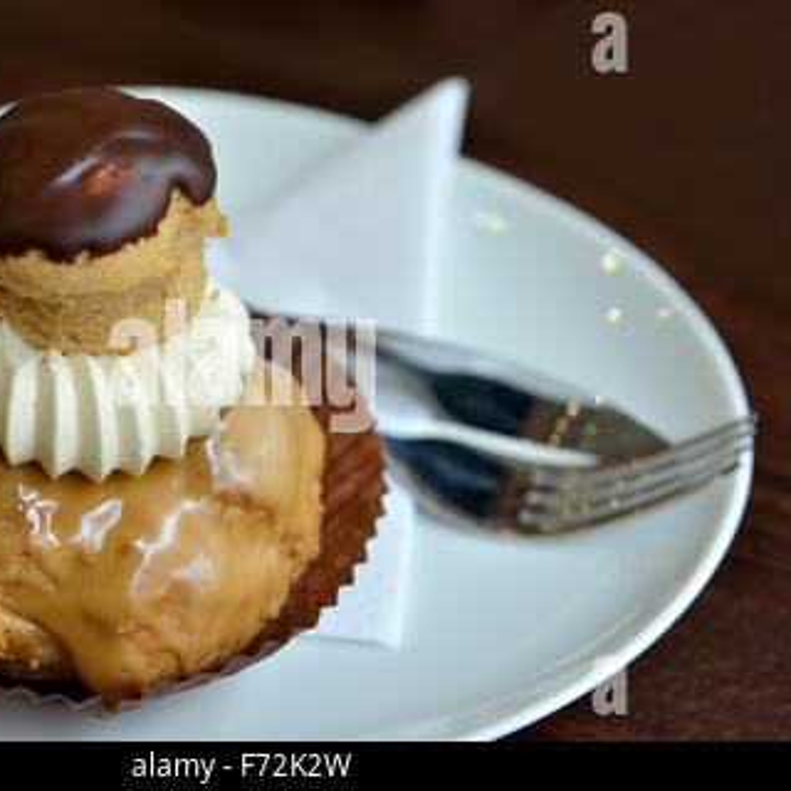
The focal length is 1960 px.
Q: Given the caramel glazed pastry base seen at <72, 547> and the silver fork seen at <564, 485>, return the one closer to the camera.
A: caramel glazed pastry base
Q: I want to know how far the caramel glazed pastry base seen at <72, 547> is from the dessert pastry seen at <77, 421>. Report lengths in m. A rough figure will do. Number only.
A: 0.02
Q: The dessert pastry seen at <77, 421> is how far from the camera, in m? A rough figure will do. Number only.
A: 0.30
